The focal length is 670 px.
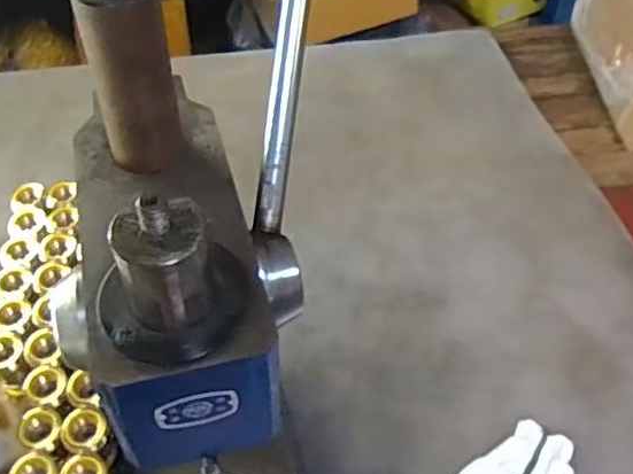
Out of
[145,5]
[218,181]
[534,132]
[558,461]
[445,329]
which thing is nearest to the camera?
[145,5]

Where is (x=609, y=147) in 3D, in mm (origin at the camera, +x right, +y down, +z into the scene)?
(334, -105, 790)

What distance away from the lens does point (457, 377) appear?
58.5cm

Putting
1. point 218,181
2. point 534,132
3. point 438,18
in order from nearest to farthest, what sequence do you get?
point 218,181 < point 534,132 < point 438,18

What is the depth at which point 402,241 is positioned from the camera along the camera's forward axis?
67.2 cm

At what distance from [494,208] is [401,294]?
0.145m

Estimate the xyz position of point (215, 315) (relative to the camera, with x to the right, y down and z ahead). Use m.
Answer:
(-0.037, 0.028, 0.241)

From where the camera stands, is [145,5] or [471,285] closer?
[145,5]

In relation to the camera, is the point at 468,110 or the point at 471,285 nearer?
the point at 471,285

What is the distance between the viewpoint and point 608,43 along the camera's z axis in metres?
0.827

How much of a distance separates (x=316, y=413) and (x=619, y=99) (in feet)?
1.752

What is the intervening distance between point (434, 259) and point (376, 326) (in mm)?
94

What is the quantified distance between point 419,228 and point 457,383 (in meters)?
0.166

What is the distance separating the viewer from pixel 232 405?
0.850 ft

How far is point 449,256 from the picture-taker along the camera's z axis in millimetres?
661

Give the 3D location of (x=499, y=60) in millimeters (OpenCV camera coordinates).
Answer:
(232, -228, 864)

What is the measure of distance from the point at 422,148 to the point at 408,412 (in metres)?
0.315

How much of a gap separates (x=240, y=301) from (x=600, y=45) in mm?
755

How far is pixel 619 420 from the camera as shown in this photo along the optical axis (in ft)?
1.836

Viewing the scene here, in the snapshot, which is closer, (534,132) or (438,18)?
(534,132)

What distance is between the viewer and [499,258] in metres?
0.656

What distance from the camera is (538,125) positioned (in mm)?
792

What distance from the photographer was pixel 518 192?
2.331ft
